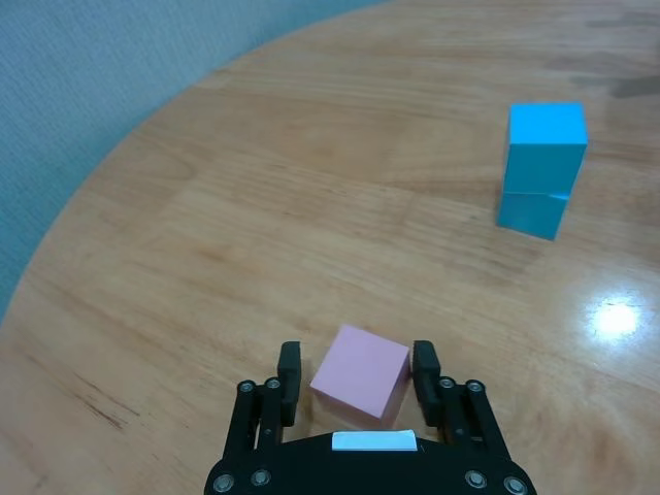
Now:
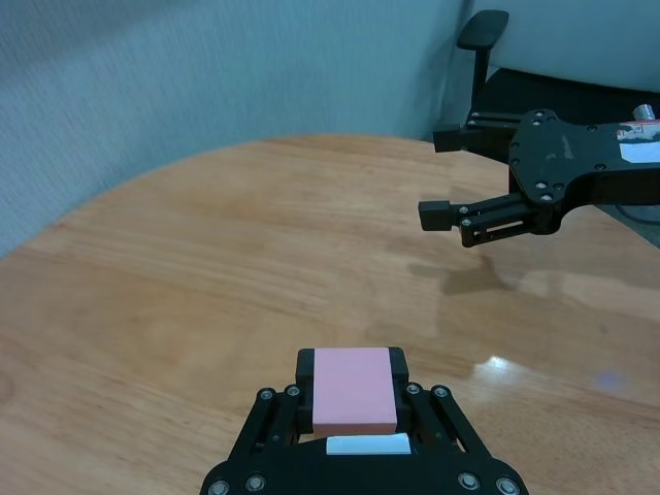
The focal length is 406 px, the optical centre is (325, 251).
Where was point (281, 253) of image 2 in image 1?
[429, 76]
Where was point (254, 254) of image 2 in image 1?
[401, 78]
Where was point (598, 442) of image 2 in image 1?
out of view
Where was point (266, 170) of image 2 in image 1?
[410, 19]
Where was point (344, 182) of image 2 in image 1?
[495, 20]
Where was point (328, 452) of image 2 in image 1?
on the gripper
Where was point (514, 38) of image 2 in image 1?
out of view
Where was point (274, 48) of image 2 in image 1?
out of view
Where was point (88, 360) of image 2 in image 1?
[253, 153]
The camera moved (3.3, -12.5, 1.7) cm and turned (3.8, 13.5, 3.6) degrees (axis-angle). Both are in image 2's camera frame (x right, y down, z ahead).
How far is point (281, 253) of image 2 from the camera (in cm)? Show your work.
Same point in image 1: (429, 76)
Lens distortion: small
With the camera's turn undone = (429, 76) rotated by (-3.8, -13.5, -3.6) degrees = (320, 109)
Shift in y = 109 - 253 = -144 px
Pixels from centre = 109 - 251 = -142 px
Depth = (focal length · move down - pixels from centre · move ahead) / shift = (406 · (-12.5) - (-142) · 1.7) / (-144) = (-5075 - (-241.4)) / (-144) = -4833.6 / (-144) = 33.6 cm
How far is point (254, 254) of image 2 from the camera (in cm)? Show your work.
Same point in image 1: (401, 78)
Lens distortion: small
With the camera's turn undone = (401, 78) rotated by (-3.8, -13.5, -3.6) degrees = (294, 110)
Shift in y = 110 - 254 = -144 px
Pixels from centre = 110 - 251 = -141 px
Depth = (focal length · move down - pixels from centre · move ahead) / shift = (406 · (-12.5) - (-141) · 1.7) / (-144) = (-5075 - (-239.7)) / (-144) = -4835.3 / (-144) = 33.6 cm
